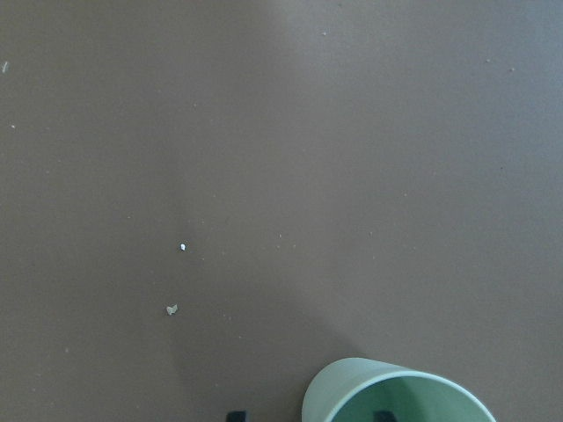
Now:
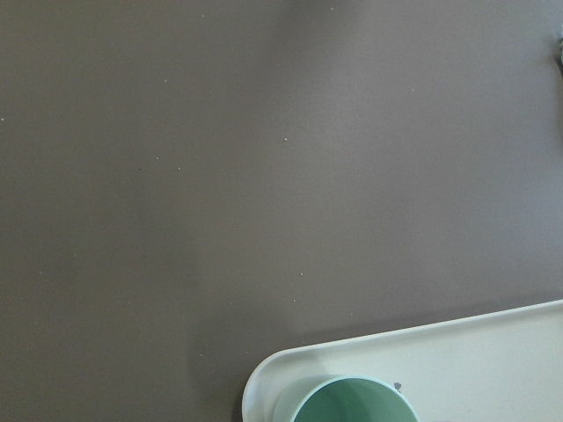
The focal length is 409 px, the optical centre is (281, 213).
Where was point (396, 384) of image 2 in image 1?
out of view
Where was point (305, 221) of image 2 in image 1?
out of view
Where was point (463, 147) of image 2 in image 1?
out of view
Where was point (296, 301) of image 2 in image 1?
out of view
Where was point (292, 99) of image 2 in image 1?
out of view
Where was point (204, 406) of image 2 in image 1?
out of view
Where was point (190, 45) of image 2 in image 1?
out of view
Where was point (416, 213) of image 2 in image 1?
out of view
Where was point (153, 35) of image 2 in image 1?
out of view
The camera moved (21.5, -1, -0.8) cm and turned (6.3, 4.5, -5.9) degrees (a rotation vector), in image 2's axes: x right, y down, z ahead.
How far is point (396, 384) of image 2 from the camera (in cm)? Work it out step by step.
In image 1: out of view, so can't triangulate
Estimated depth ≈ 29.6 cm
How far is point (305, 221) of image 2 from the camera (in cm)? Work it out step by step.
In image 1: out of view, so can't triangulate
Estimated depth ≈ 31.6 cm
